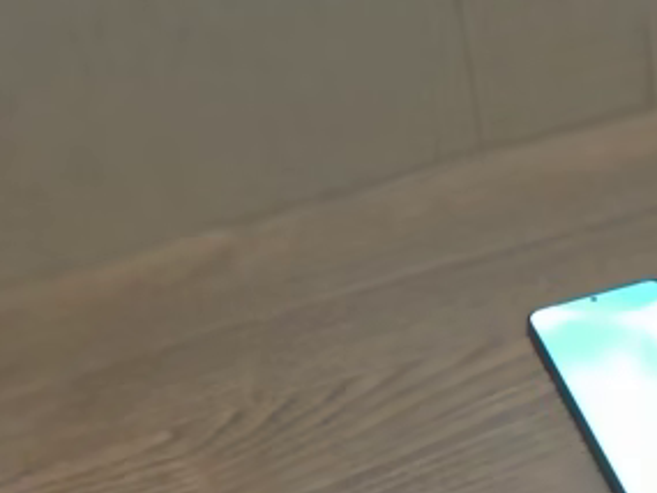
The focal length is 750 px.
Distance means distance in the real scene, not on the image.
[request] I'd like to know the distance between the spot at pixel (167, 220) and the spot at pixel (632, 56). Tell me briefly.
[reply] Roughly 0.404 meters in a straight line.
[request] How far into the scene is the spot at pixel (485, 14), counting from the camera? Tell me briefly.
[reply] Around 0.584 meters.
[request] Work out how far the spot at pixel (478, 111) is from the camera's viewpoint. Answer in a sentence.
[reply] It's 0.615 meters away.
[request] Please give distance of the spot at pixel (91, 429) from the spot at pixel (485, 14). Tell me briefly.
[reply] Straight line: 0.413 meters.
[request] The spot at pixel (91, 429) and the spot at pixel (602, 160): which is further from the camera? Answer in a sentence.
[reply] That would be the spot at pixel (602, 160).
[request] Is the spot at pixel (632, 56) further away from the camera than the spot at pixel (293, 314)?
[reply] Yes
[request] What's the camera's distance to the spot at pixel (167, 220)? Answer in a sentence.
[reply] It's about 0.630 meters away.
